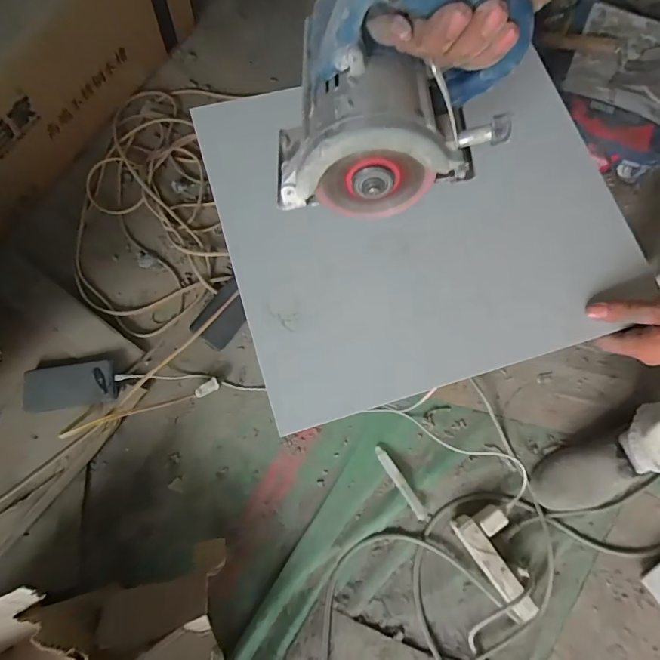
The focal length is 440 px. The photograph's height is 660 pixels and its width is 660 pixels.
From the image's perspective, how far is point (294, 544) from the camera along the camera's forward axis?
762 millimetres

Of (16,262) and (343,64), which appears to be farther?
(16,262)

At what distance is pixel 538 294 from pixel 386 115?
29.1cm

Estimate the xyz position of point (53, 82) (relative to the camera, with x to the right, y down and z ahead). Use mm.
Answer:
(-495, -444, 789)

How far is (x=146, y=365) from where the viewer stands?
81.9cm

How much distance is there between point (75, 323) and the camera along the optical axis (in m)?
0.817

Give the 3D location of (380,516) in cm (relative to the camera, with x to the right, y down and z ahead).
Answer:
(8.9, 33.0, 77.7)

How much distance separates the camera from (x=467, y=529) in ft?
2.410

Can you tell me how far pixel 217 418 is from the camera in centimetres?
80.8

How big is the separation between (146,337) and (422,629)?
0.711m

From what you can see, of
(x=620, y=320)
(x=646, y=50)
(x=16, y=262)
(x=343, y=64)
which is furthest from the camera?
(x=646, y=50)

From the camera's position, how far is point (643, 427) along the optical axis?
719mm

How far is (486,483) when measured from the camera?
81.1 cm

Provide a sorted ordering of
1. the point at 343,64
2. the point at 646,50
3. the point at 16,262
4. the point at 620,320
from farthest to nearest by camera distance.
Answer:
1. the point at 646,50
2. the point at 16,262
3. the point at 620,320
4. the point at 343,64

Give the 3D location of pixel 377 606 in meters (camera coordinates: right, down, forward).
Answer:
(0.081, 0.468, 0.746)

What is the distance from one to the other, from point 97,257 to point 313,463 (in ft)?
1.920

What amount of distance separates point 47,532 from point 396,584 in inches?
23.33

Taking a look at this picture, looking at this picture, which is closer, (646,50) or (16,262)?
(16,262)

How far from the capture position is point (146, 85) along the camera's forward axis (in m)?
0.978

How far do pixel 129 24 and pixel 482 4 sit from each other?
0.872 metres

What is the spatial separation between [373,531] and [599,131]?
887 mm

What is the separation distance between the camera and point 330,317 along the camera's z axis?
47.3 cm

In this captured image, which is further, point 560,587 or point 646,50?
point 646,50
